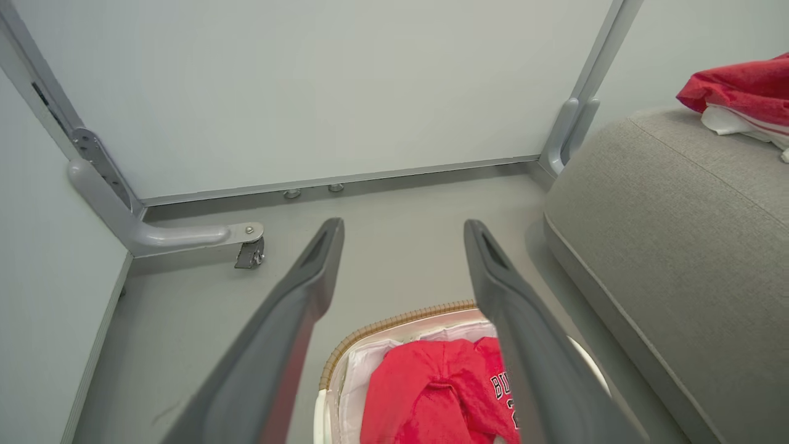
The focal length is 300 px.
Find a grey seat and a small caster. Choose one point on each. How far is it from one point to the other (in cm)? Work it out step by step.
Grey seat: at (667, 205), depth: about 37.1 cm
Small caster: at (250, 253), depth: about 53.9 cm
Gap in the image plane: about 61.5 cm
Depth gap = 53.9 - 37.1 = 16.8 cm
Total distance = sqrt(gap in the image plane^2 + depth gap^2) = sqrt(61.5^2 + 16.8^2) = 63.8 cm
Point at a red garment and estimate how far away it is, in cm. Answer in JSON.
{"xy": [439, 396], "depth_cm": 34.3}
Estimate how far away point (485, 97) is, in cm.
64.0
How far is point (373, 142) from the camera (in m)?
0.637
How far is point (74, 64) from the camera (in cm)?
39.5
